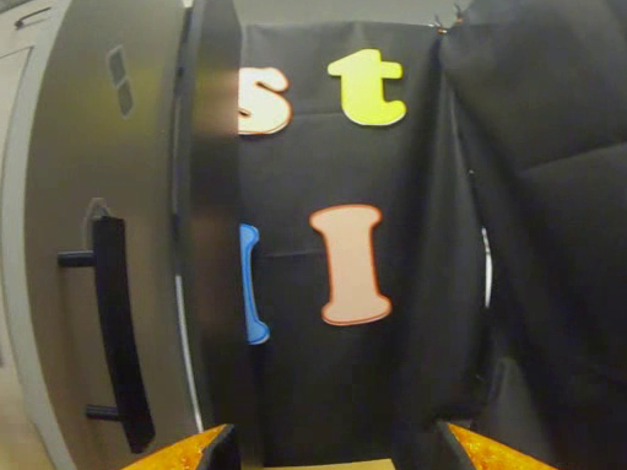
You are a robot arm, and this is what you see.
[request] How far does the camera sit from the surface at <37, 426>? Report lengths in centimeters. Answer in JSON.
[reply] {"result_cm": 13.8}
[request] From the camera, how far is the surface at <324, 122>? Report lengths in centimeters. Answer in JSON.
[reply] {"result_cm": 98.3}
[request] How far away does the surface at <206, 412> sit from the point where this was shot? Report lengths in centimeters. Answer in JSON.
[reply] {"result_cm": 36.5}
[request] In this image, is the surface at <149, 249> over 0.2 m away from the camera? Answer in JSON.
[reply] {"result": true}
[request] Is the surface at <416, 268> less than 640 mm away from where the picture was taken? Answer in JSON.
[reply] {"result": false}
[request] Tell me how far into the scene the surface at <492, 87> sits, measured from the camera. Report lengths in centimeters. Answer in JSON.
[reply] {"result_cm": 75.4}
